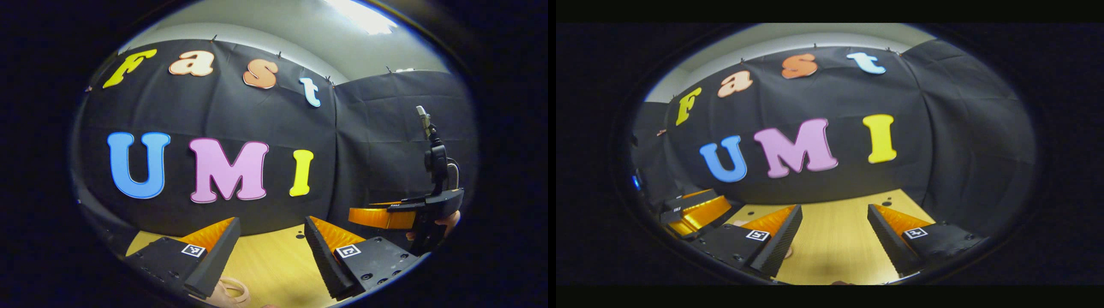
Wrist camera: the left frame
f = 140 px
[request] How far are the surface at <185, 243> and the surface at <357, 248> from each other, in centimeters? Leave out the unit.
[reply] 13.2
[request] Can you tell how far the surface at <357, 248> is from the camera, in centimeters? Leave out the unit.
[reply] 6.3
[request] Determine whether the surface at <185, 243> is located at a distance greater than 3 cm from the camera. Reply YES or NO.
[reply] YES
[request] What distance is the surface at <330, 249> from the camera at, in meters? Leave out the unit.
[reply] 0.076
